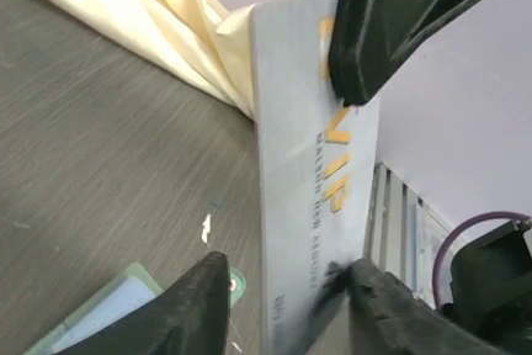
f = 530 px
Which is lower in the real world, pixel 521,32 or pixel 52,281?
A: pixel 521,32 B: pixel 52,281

B

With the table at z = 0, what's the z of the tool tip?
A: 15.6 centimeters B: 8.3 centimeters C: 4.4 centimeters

A

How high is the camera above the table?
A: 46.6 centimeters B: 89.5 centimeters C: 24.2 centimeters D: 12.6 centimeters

C

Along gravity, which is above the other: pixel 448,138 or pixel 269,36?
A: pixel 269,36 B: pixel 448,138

A

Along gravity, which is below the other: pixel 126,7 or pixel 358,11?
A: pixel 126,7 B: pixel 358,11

A

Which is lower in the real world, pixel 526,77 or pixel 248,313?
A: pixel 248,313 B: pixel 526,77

A

